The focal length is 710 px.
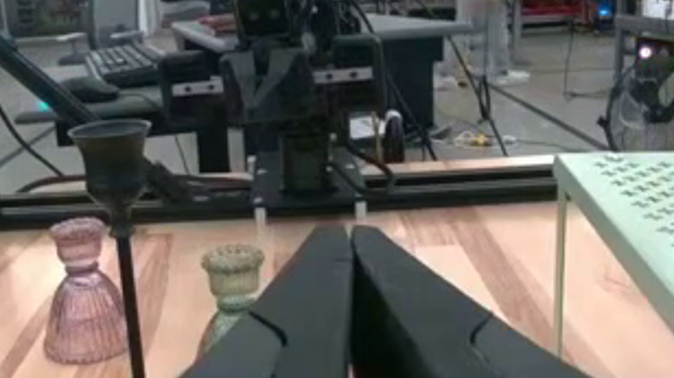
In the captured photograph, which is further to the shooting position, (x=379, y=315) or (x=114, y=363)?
(x=114, y=363)

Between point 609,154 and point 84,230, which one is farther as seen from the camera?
point 84,230

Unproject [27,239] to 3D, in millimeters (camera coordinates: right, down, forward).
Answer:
(-325, 53, 728)

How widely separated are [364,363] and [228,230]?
654 millimetres

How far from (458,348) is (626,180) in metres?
0.32

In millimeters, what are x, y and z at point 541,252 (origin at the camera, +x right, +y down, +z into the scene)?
(182, 55, 660)

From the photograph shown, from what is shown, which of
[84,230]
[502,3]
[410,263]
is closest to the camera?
[410,263]

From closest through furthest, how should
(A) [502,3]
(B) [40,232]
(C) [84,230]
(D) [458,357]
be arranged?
(D) [458,357] → (C) [84,230] → (B) [40,232] → (A) [502,3]

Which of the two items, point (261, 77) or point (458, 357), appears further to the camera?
point (261, 77)

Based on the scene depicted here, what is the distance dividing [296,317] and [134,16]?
158.21 inches

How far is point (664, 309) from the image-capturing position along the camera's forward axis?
0.24 meters

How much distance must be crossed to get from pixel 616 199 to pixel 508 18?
4707 millimetres

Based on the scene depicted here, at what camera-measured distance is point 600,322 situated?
54.0 cm

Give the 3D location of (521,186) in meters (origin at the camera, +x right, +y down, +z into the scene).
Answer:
(0.200, -0.004, 0.796)

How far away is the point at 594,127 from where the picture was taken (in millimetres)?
3714

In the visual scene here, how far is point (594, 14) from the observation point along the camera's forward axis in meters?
4.72

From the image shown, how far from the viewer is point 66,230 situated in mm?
492

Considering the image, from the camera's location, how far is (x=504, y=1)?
15.588 ft

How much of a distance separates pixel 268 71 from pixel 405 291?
19.98 inches

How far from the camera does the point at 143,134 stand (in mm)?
268

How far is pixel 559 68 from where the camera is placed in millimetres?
4526

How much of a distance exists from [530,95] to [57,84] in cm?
375.2

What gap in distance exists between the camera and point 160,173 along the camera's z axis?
0.76 m
